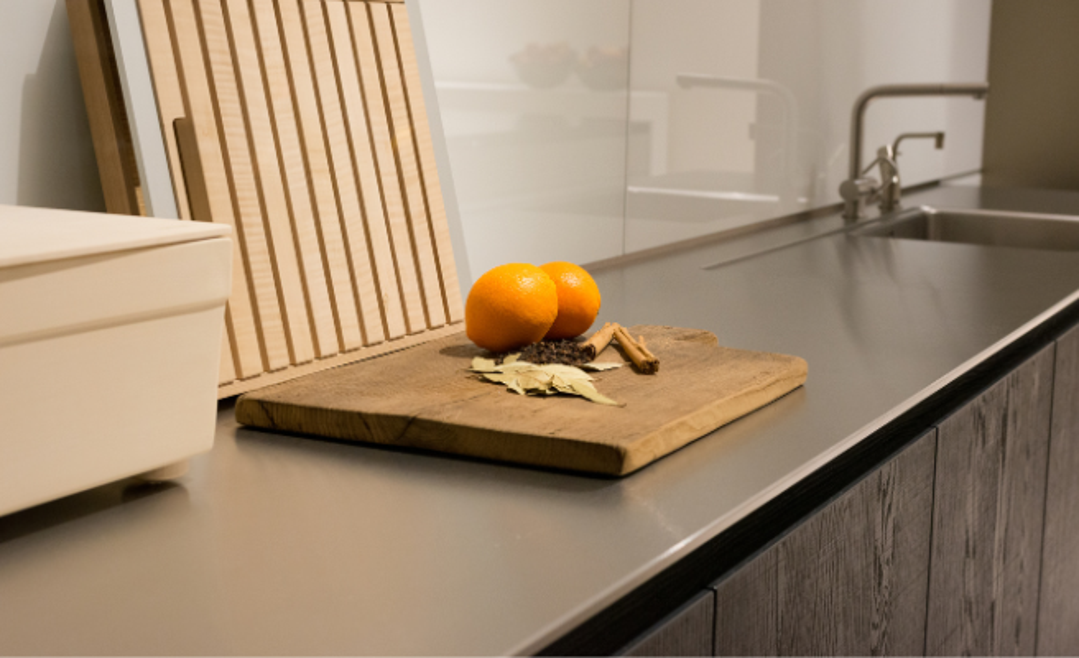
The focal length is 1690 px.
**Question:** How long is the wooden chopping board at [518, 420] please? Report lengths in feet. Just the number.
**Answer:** 1.6

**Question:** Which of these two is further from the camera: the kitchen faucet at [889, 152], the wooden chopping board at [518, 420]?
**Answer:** kitchen faucet

